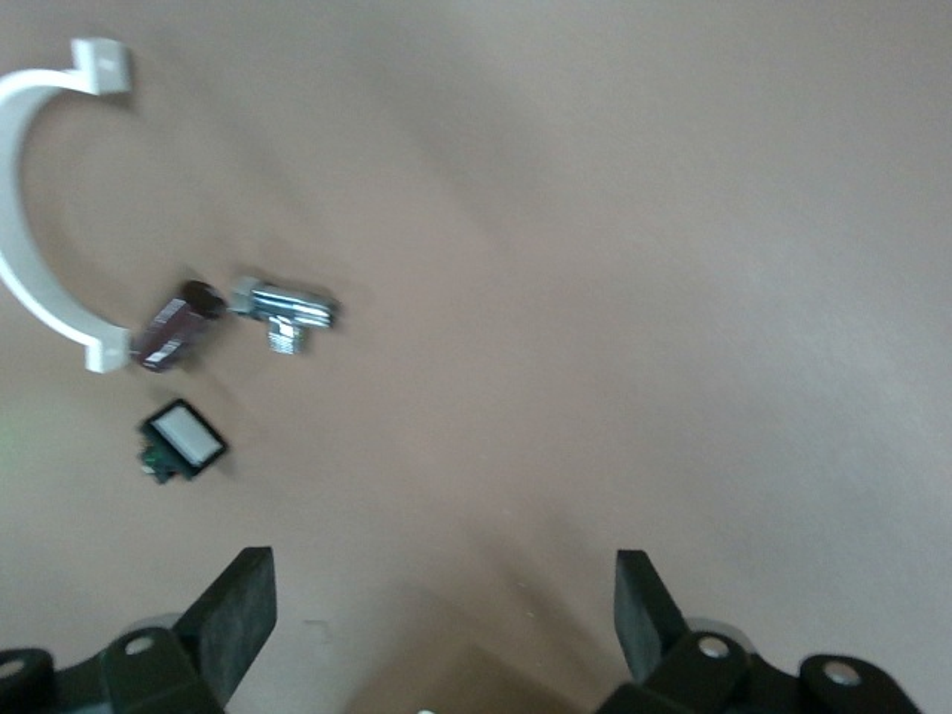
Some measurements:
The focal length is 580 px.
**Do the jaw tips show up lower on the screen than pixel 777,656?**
no

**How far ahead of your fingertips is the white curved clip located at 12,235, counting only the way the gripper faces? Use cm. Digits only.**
21

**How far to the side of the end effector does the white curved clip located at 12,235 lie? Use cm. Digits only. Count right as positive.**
-29

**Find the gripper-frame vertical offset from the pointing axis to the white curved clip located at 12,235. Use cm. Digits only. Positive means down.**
-13

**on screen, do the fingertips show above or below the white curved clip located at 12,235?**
below

